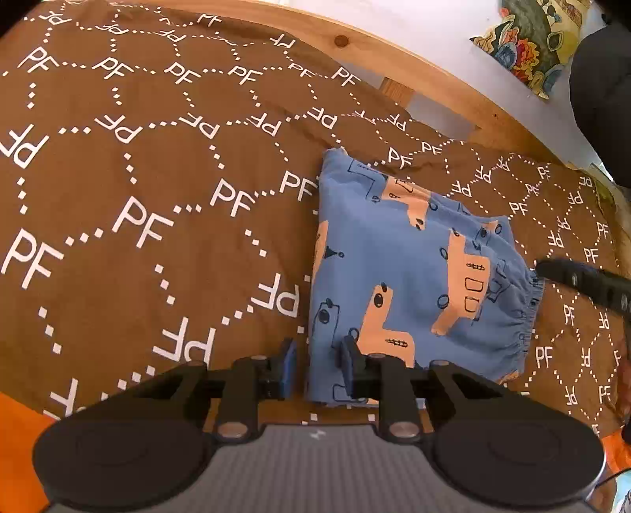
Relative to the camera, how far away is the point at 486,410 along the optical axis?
0.199ft

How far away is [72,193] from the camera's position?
113mm

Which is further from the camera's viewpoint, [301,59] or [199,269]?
[301,59]

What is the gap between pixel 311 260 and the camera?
21.8 cm

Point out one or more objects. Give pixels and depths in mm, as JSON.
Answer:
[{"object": "brown bedspread", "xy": [137, 177], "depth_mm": 147}, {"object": "pants", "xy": [410, 272], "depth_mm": 191}]

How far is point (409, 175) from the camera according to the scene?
12.40 inches

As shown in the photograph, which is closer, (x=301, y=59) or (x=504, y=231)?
(x=504, y=231)

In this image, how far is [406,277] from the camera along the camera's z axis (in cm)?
19.0

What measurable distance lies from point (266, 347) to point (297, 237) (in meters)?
0.090

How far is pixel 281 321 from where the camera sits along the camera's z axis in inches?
7.18

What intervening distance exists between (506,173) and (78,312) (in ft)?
1.740

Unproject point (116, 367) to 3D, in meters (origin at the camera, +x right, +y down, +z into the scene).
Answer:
(-0.097, 0.046, 0.112)

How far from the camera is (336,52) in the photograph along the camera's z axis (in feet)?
1.027

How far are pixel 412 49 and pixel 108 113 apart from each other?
444 millimetres

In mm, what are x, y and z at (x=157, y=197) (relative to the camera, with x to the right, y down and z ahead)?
(-98, -46, 154)

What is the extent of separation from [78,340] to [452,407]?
0.154 m

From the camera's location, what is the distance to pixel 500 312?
0.208 meters

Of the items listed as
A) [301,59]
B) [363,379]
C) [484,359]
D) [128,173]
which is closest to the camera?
[363,379]
